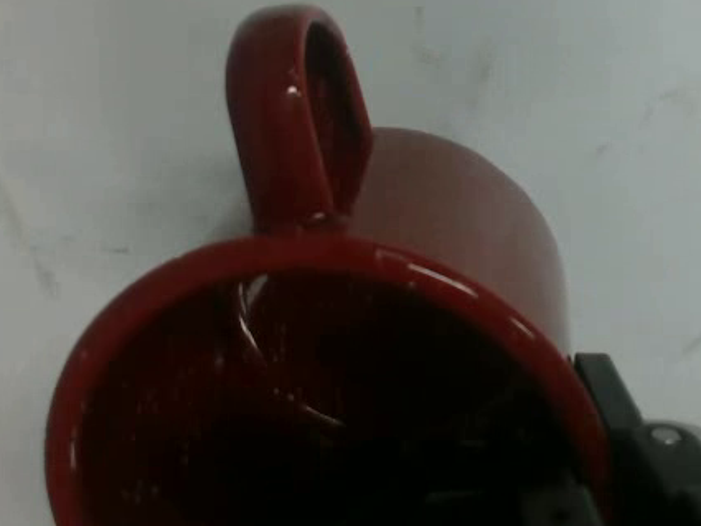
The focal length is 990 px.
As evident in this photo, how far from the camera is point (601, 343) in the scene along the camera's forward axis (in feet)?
0.996

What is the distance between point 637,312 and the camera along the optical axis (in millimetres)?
300

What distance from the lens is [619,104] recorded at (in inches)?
11.31

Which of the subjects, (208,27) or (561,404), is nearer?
(561,404)

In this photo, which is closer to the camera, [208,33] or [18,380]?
[208,33]

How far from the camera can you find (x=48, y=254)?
1.092 feet

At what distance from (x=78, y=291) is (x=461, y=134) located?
136 millimetres

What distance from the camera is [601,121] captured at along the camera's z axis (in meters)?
0.289

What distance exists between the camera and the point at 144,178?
32.1 centimetres

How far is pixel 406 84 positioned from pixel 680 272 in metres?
0.100

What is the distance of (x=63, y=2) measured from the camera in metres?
0.313

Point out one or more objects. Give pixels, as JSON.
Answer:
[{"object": "red mug", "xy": [350, 378]}]

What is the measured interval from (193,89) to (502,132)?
9.6cm

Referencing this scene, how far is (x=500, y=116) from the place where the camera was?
295mm

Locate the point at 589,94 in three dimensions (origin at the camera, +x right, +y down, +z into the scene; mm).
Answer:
(70, -49, 288)

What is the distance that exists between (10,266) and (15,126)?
4.7 centimetres

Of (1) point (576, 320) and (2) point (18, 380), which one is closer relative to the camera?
(1) point (576, 320)

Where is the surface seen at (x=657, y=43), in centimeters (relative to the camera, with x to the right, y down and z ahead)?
(8.8, -6.3, 28.2)
